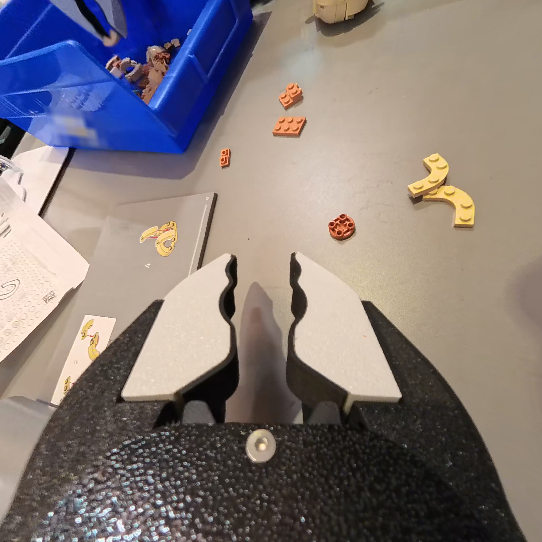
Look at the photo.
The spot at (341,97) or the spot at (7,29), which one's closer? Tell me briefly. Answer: The spot at (341,97), I think.
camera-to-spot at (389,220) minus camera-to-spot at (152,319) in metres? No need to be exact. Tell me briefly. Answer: About 0.07 m further away.
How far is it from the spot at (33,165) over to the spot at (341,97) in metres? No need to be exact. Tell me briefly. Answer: My estimate is 0.43 m.
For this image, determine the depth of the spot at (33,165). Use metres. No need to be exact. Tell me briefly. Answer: 0.36 m or so.
